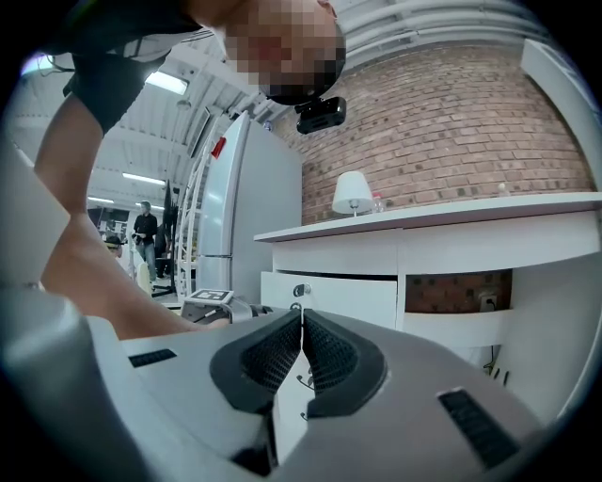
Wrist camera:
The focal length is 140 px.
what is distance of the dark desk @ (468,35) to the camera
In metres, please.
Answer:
I don't see any dark desk in this image.
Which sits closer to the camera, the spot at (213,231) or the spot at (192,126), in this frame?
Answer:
The spot at (213,231)
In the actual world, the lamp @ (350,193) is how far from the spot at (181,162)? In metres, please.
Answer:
Approximately 3.715 metres
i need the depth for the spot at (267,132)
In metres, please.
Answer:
Approximately 0.762 metres
